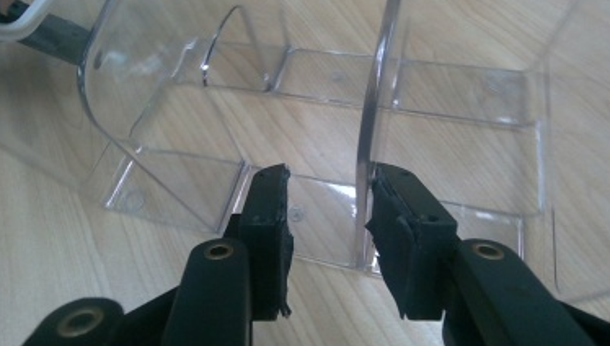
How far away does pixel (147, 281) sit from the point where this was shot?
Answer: 19.1 centimetres
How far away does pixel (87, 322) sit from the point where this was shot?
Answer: 5.5 centimetres
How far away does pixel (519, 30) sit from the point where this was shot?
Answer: 23.6 centimetres
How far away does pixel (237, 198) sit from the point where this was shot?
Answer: 20.6 centimetres
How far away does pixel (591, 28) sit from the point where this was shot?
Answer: 22.9 centimetres
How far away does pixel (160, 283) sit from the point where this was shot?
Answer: 18.9 centimetres
